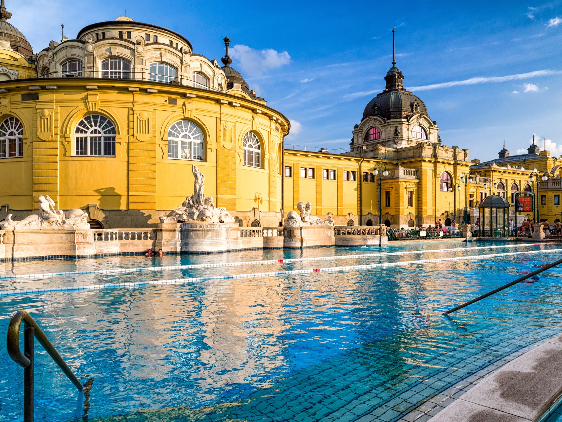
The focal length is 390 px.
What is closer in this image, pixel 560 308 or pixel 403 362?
pixel 403 362

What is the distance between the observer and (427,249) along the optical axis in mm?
24467

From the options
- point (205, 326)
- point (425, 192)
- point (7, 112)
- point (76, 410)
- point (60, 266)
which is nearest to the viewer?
point (76, 410)

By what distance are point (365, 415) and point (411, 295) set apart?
252 inches

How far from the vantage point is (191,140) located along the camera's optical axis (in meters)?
26.9

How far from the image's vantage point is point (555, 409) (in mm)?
3673

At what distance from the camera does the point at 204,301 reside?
9.04m

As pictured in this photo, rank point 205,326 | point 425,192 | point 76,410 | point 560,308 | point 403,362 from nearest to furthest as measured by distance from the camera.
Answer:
point 76,410 < point 403,362 < point 205,326 < point 560,308 < point 425,192

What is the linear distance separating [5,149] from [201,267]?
64.3 ft

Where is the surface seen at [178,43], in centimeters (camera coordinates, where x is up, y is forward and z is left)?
(1374, 3159, 840)

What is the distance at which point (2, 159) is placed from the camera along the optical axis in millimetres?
25132

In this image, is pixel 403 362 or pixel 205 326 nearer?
pixel 403 362

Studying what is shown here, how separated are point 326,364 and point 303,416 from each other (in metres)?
1.44

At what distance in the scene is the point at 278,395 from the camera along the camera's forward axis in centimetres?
436

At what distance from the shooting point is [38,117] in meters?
24.2

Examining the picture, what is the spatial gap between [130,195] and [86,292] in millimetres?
15740

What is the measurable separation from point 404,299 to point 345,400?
557cm

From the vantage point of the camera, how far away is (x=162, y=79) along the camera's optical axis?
28.4 meters

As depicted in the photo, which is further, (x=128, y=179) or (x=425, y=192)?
(x=425, y=192)

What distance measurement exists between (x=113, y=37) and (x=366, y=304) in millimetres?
27106

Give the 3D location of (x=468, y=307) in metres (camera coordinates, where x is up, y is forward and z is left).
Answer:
(-2.14, 8.56, -4.13)

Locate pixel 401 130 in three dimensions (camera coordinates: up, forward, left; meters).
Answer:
(11.56, 55.80, -17.38)

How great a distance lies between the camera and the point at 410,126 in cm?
5631
